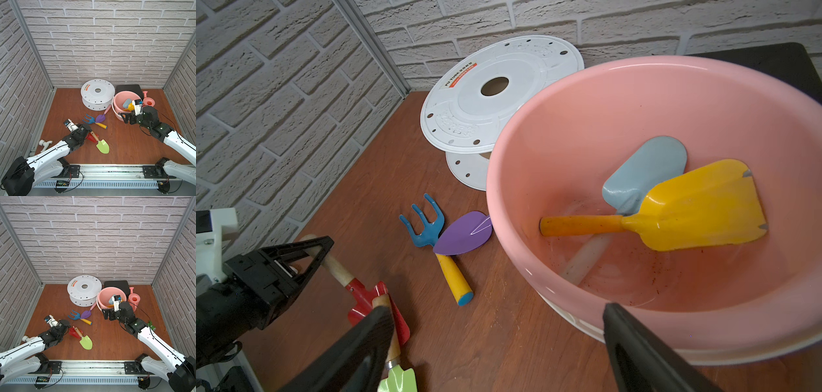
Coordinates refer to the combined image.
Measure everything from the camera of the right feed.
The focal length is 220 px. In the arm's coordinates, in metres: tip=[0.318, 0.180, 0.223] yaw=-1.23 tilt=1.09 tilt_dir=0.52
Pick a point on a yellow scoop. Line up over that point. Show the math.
Yellow scoop: pixel (697, 207)
Going straight down, the gripper lands at: (557, 340)
Gap right in the picture ≈ 0.141 m
Gap up in the picture ≈ 0.084 m
Picture right, in the arm's axes = (cos(yaw), sin(yaw)) = (cos(-1.23), sin(-1.23)) = (0.334, -0.942)
Picture up, in the arm's axes = (-sin(yaw), cos(yaw)) = (0.942, 0.334)
Move = gap right × picture right + gap up × picture up = 0.141 × (0.334, -0.942) + 0.084 × (0.942, 0.334) = (0.126, -0.105) m
Target = tip + move = (0.318, 0.180) + (0.126, -0.105) = (0.444, 0.075) m
Distance to move = √(0.126² + (-0.105)²) = 0.164 m
Lined up to begin with (within 0.02 m)? 0.164 ≥ 0.02, so no
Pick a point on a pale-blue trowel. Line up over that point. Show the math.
Pale-blue trowel: pixel (642, 173)
Going straight down, the gripper lands at: (557, 340)
Gap right in the picture ≈ 0.123 m
Gap up in the picture ≈ 0.143 m
Picture right, in the arm's axes = (cos(yaw), sin(yaw)) = (cos(-1.23), sin(-1.23)) = (0.334, -0.942)
Picture up, in the arm's axes = (-sin(yaw), cos(yaw)) = (0.942, 0.334)
Move = gap right × picture right + gap up × picture up = 0.123 × (0.334, -0.942) + 0.143 × (0.942, 0.334) = (0.176, -0.068) m
Target = tip + move = (0.318, 0.180) + (0.176, -0.068) = (0.494, 0.112) m
Distance to move = √(0.176² + (-0.068)²) = 0.189 m
Lined up to begin with (within 0.02 m)? 0.189 ≥ 0.02, so no
